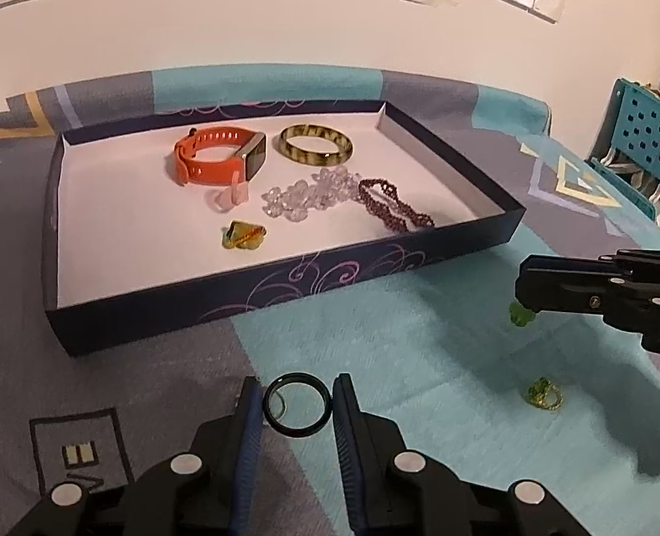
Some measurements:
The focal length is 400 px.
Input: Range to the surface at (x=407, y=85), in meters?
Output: Close to 0.447 meters.
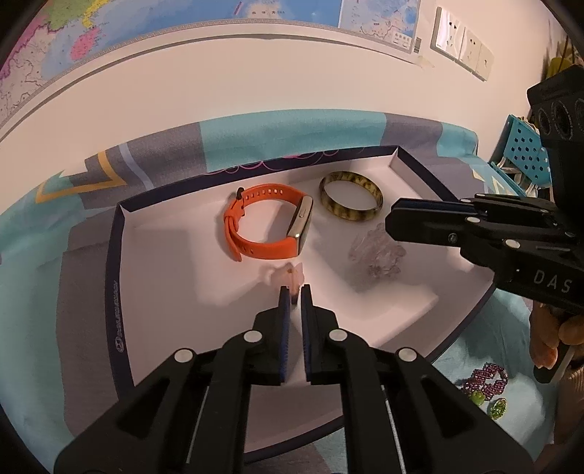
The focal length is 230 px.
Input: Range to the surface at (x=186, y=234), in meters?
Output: Close to 0.161 meters.
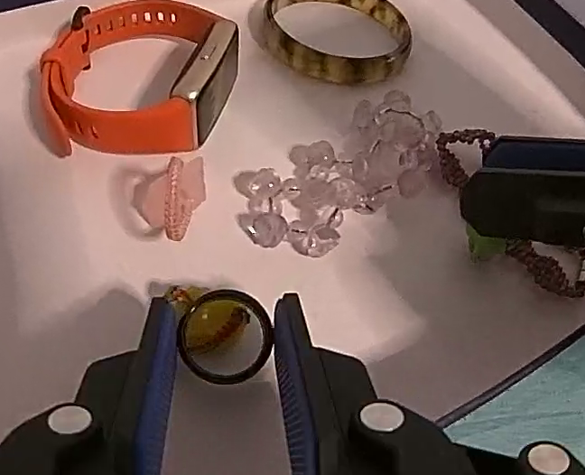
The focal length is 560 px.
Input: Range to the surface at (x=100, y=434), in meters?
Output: Close to 0.077 meters.
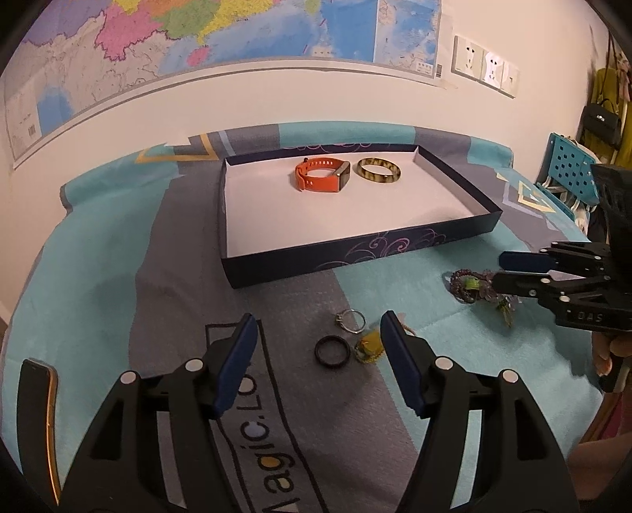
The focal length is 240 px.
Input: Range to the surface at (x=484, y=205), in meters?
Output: Close to 0.248 meters.
